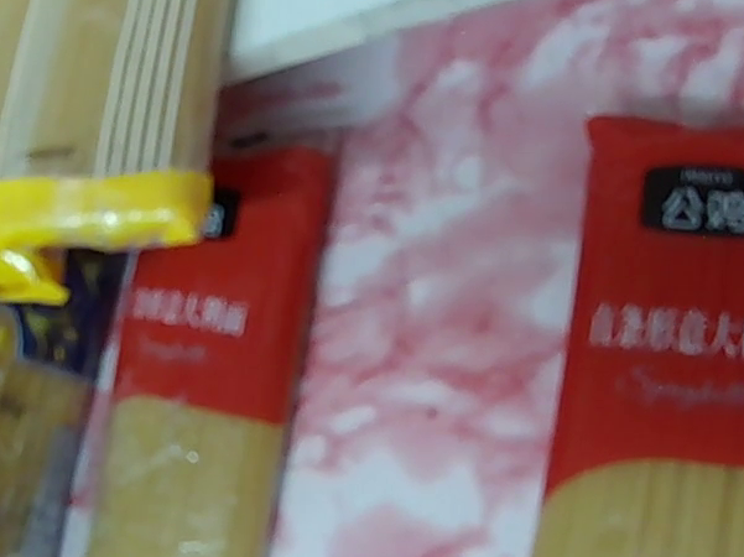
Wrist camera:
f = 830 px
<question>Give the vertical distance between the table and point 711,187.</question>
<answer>Measured up from the table, point 711,187 is at 3.0cm.</answer>
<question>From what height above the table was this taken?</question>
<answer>The camera is 25.8cm above the table.</answer>
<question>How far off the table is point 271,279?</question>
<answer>Relative to the table, the height of point 271,279 is 2.1cm.</answer>
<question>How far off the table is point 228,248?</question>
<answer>Relative to the table, the height of point 228,248 is 2.9cm.</answer>
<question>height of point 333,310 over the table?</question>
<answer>Measured up from the table, point 333,310 is at 0.0cm.</answer>
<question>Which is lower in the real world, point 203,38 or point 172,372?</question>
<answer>Of point 203,38 and point 172,372, point 172,372 is lower.</answer>
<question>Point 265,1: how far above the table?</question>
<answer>Measured up from the table, point 265,1 is at 6.5cm.</answer>
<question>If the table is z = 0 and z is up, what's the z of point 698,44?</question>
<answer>Relative to the table, the height of point 698,44 is 0.0cm.</answer>
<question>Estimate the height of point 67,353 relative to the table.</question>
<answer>Measured up from the table, point 67,353 is at 1.7cm.</answer>
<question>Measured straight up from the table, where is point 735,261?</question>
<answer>Point 735,261 is 2.9cm above the table.</answer>
